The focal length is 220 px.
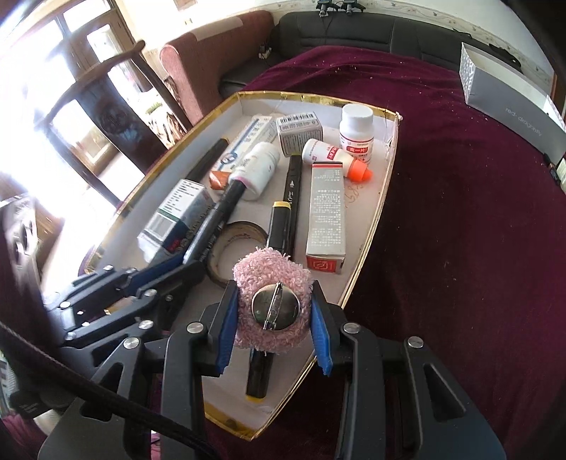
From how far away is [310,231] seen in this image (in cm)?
15.4

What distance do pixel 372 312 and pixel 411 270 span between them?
4.8 cm

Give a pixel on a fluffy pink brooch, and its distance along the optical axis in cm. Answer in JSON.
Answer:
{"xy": [272, 304], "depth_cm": 10.3}

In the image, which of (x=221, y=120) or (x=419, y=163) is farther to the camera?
(x=221, y=120)

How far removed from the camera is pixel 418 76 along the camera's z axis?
300 millimetres

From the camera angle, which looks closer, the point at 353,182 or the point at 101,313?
the point at 101,313

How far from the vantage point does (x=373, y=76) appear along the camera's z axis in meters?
0.318

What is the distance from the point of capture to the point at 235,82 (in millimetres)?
1052

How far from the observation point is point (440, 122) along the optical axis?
8.78 inches

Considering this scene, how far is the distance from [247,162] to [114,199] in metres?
0.542

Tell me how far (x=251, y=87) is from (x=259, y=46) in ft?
4.268

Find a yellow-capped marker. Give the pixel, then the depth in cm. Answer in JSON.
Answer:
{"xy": [279, 226], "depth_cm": 16.2}

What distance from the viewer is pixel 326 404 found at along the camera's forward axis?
11.5 cm

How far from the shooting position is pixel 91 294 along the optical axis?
4.42 inches

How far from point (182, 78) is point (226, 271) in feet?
4.223

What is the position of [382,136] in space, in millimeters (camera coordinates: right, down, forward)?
(131, -115, 217)

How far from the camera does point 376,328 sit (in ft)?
0.442

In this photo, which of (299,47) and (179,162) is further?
(299,47)

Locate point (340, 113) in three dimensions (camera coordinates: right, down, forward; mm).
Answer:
(83, -146, 228)
